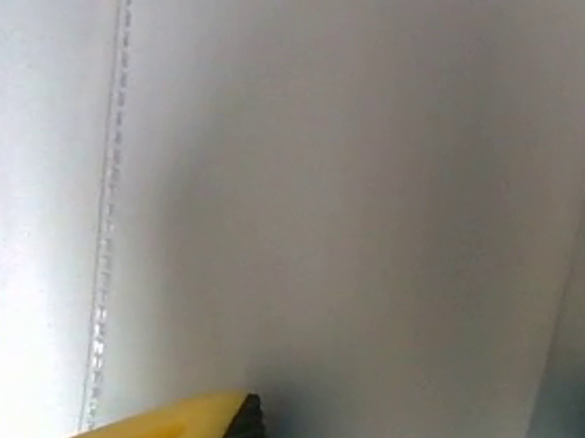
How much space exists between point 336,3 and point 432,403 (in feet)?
0.144

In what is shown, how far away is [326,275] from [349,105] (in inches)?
0.74

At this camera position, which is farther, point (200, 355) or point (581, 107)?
point (200, 355)

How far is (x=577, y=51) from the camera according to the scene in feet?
0.237

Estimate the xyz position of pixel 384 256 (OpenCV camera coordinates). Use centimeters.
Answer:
(1.0, 0.4, 8.5)

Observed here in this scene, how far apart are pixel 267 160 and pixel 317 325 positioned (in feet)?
0.062

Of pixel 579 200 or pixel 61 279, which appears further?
pixel 61 279

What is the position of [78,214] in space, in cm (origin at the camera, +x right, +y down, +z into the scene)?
(-2.3, -0.1, 9.7)

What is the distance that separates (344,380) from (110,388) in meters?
0.030

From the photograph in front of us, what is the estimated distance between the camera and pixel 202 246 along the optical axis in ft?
0.298

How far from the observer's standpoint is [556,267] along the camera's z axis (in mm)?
82

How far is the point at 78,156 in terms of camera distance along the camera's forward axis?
3.70 inches

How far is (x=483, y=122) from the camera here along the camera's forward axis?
0.077 metres

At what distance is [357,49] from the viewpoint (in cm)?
7.7

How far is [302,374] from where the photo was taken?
3.68 inches

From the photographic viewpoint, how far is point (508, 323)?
85 millimetres

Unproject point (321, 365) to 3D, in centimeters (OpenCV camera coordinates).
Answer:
(0.3, 1.6, 9.2)

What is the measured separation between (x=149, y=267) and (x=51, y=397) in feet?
0.085

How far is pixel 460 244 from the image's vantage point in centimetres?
8.2

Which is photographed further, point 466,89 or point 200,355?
point 200,355
